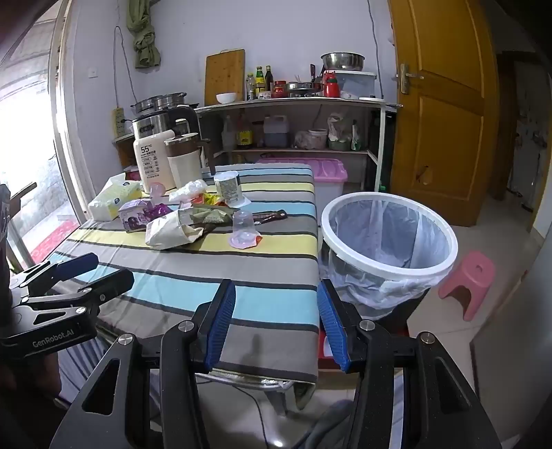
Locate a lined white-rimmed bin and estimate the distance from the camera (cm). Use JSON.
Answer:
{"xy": [388, 235], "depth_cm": 42.5}

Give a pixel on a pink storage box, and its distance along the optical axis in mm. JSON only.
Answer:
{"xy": [324, 176], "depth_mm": 1039}

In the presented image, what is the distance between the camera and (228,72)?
116.7cm

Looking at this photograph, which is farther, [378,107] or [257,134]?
[257,134]

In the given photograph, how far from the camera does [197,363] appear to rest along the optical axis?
62mm

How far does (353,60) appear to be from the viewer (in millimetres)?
860

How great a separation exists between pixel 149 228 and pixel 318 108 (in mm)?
1383

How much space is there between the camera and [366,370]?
0.054 meters

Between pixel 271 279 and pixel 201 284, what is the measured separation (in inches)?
3.34

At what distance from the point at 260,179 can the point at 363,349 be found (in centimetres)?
48.5

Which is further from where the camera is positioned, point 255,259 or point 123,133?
point 123,133

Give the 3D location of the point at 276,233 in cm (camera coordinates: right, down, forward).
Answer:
(0.3, 0.3, 31.8)

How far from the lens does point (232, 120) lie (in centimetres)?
127.4

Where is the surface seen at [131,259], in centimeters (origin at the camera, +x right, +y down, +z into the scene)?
(-23.1, 4.5, 28.4)

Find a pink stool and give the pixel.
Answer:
(467, 283)

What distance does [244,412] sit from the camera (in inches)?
18.03

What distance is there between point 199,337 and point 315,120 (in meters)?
1.522

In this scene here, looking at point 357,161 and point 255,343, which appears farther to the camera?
point 357,161

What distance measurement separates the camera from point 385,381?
4.7cm

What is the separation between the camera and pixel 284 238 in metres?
0.310
